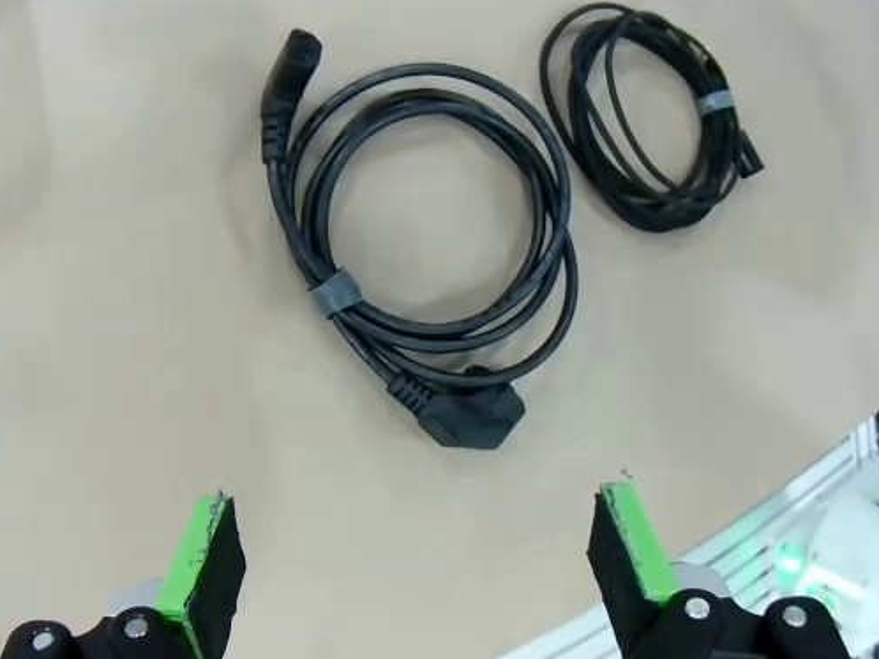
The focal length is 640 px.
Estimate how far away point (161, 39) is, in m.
0.270
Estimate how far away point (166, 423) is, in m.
0.275
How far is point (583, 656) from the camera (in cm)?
52.2
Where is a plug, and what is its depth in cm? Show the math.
Pixel: (479, 417)
Endpoints: (410, 410), (519, 419)
Size in the image = sqrt((519 - 410)^2 + (419 - 410)^2) = 109 px
Physical size: about 5.3 cm
Depth = focal length * physical size / size in the image = 640 * 5.3 / 109 = 31.1 cm
